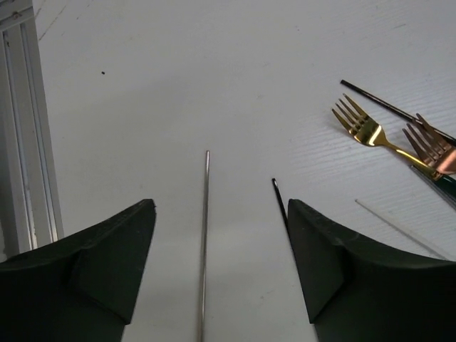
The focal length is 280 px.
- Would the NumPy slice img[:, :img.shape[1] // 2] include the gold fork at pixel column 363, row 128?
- No.
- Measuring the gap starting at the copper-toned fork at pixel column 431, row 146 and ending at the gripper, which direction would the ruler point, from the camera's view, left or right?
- Left.
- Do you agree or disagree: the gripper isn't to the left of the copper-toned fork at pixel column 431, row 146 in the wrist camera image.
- Disagree.
